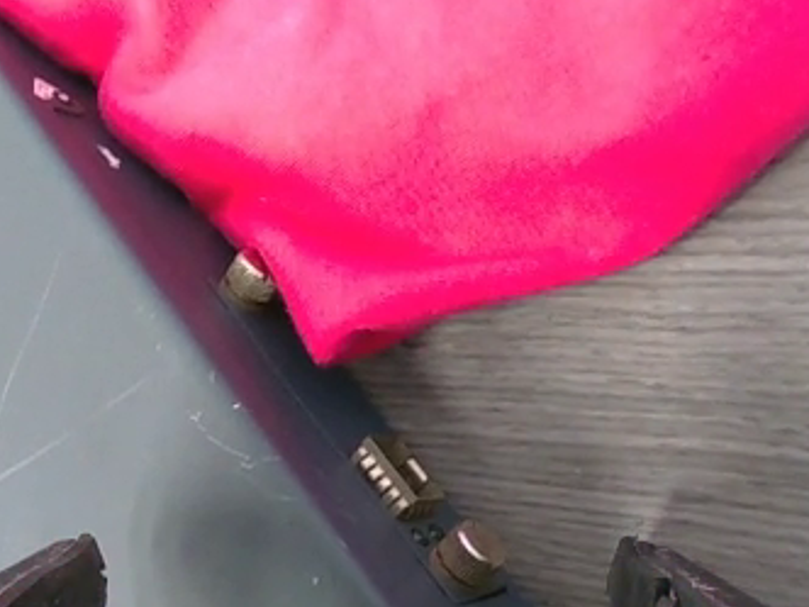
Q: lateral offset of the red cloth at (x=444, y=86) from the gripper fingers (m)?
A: right: 0.014 m
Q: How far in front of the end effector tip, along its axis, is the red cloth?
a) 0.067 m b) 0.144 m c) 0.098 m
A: a
